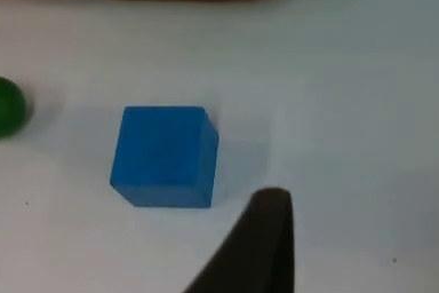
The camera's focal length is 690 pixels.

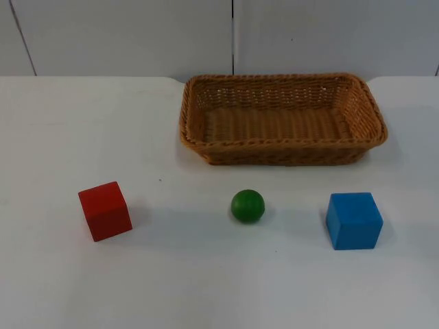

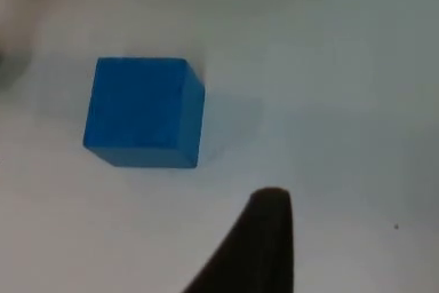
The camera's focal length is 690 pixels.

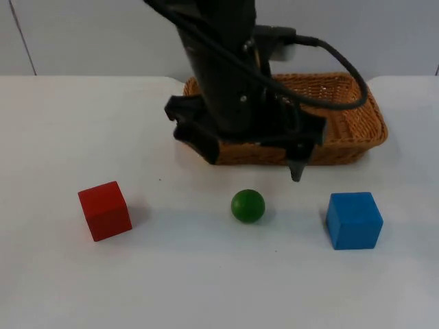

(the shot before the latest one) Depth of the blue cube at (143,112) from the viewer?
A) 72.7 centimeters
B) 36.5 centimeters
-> B) 36.5 centimeters
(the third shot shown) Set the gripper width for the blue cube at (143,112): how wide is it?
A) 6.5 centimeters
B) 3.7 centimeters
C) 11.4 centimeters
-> A) 6.5 centimeters
